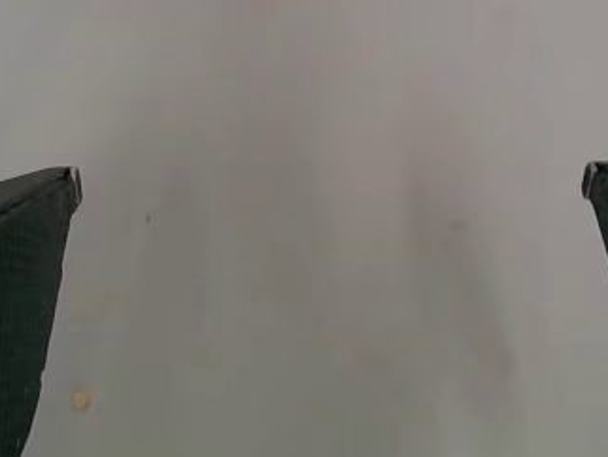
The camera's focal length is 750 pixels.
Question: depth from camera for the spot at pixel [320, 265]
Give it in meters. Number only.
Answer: 0.168

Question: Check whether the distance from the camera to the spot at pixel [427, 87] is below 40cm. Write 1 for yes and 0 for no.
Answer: 1

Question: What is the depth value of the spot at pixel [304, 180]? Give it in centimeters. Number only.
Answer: 18.3

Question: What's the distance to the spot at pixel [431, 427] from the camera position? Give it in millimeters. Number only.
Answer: 146

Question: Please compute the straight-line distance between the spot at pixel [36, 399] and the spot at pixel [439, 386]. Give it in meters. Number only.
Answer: 0.087

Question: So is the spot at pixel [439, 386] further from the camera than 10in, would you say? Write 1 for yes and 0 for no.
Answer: 0

